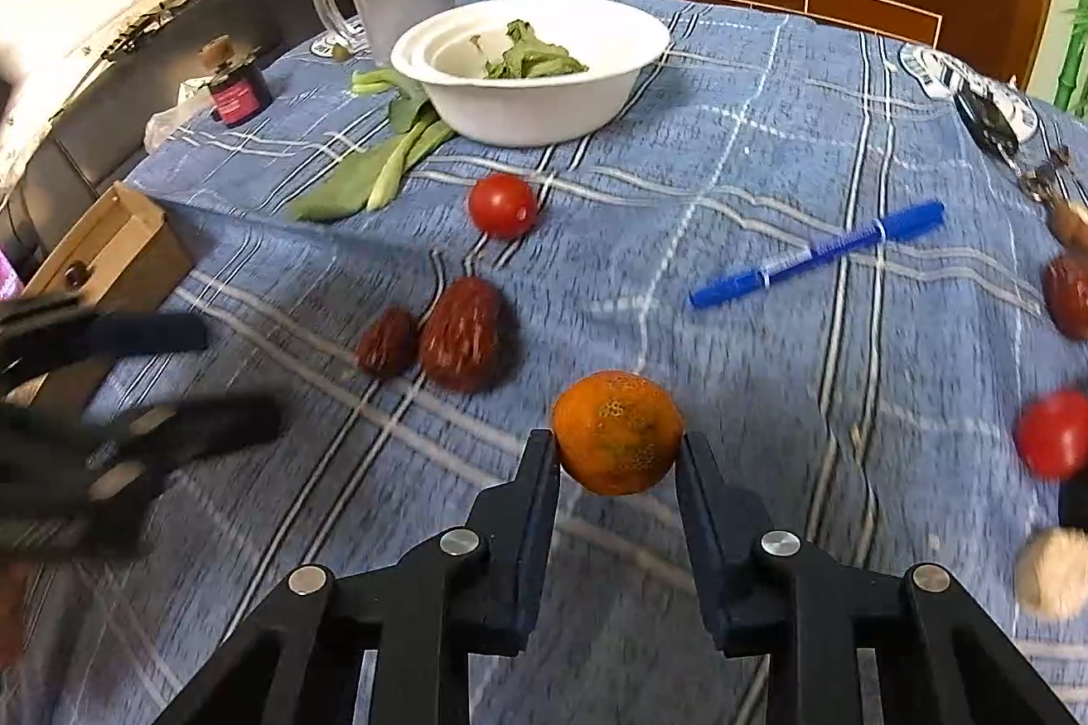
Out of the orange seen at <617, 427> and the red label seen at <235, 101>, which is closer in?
The orange.

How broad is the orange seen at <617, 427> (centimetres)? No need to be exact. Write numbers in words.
Three centimetres.

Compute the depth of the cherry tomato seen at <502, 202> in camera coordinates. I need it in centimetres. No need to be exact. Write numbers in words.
Twenty centimetres.

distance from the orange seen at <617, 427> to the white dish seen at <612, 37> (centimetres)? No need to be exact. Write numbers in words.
Twenty-five centimetres.

